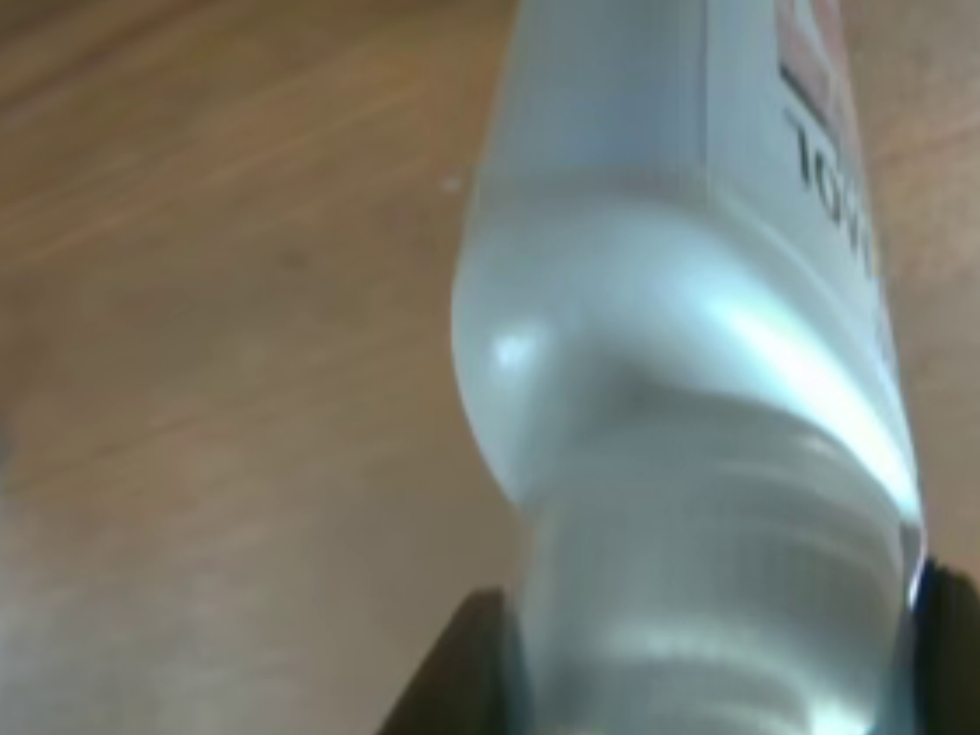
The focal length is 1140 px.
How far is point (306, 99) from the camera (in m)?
0.203
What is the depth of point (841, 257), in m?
0.100
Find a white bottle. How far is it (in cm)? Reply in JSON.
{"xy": [673, 358], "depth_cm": 8.7}
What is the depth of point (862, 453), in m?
0.092
